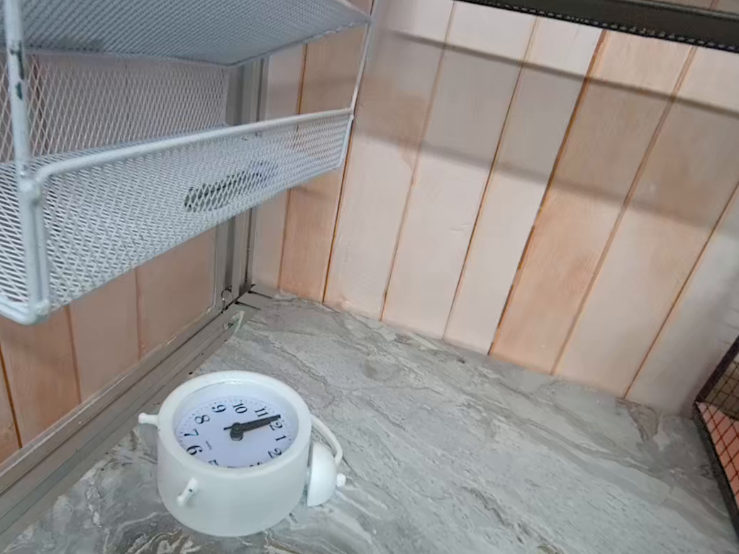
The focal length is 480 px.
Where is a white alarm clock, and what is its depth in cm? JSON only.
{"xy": [242, 456], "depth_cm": 25.8}
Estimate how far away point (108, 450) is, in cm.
30.1
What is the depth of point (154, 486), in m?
0.27
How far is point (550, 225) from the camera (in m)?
0.42
